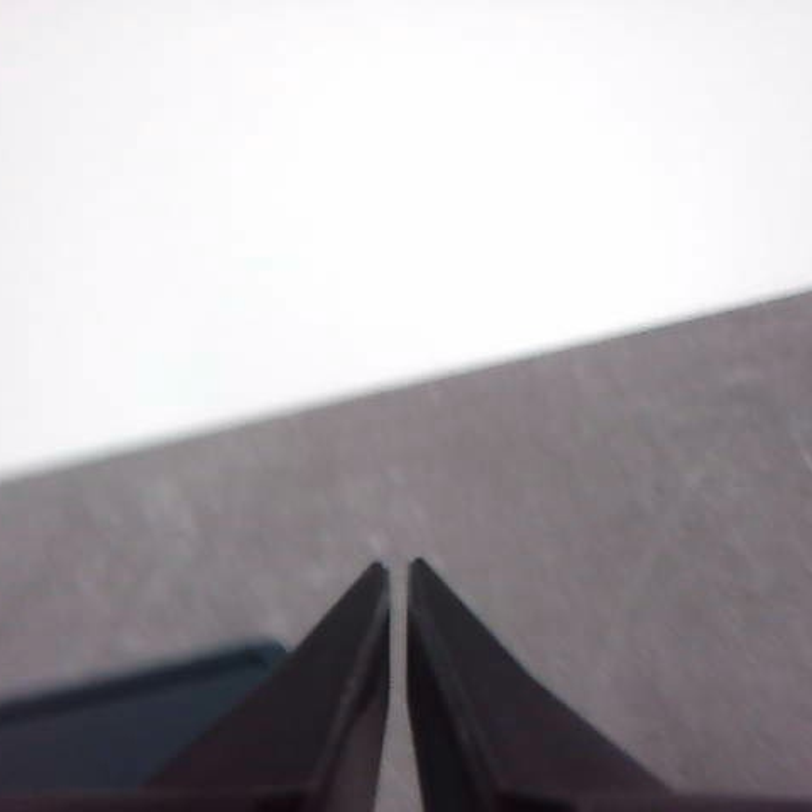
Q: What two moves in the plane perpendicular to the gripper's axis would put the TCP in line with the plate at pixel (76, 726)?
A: The gripper should go 17 centimeters left and 24 centimeters down.
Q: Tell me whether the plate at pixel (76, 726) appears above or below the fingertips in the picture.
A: In the picture, the plate at pixel (76, 726) is below the fingertips.
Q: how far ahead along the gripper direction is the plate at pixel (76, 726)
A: Around 22 centimeters forward.
